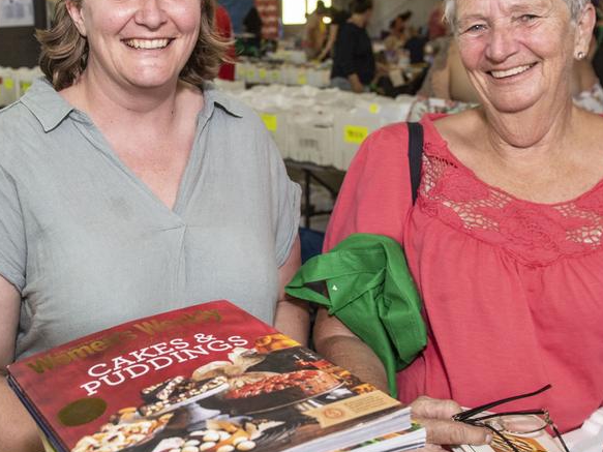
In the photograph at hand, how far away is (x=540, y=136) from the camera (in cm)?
150

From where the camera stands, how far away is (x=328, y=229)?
1.67 metres

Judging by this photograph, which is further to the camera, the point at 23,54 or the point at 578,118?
the point at 23,54

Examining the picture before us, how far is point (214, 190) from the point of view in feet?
4.34

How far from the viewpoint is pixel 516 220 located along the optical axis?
1458 millimetres

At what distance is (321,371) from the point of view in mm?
820

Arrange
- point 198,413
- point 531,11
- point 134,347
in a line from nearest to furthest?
point 198,413 < point 134,347 < point 531,11

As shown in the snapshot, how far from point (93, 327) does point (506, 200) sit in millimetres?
726

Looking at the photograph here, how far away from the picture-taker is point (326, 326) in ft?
4.97

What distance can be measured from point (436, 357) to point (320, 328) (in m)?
0.21

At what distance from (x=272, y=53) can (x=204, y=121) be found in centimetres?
1179

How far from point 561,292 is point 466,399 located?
240mm

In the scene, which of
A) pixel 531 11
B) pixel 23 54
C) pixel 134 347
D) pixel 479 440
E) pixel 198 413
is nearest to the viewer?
pixel 198 413

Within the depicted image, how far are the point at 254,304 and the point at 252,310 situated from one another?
0.01 meters

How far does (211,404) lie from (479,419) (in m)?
0.55

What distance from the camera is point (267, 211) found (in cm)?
139

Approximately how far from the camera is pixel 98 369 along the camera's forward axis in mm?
826

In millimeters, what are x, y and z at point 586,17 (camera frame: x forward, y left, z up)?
(1482, -487, 357)

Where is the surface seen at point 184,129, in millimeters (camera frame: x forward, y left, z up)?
(1378, 188, 154)

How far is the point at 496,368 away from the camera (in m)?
1.44

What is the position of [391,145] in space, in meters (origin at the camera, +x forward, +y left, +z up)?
(1.56, -0.16, 0.15)

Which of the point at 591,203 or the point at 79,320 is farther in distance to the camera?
the point at 591,203
